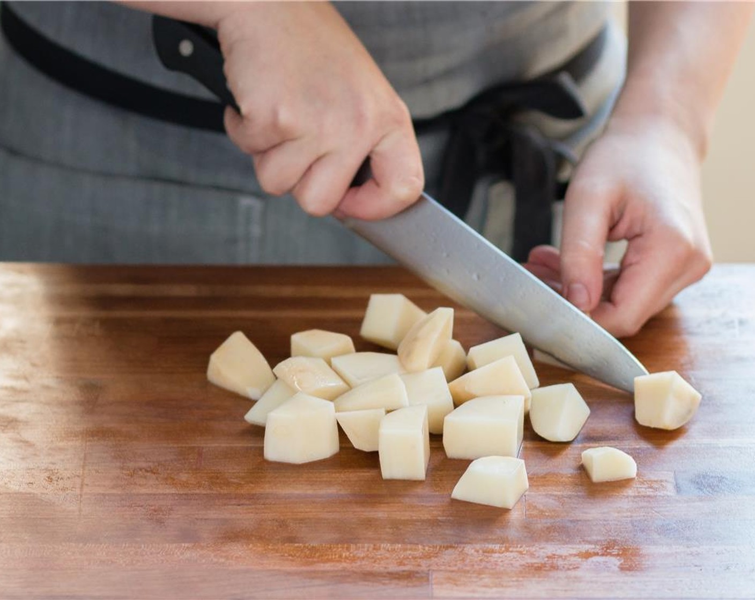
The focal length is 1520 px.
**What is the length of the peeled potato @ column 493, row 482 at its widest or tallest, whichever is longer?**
3.2 cm

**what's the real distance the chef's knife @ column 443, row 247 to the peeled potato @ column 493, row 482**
15.4 cm

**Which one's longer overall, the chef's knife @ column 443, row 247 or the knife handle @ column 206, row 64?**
the chef's knife

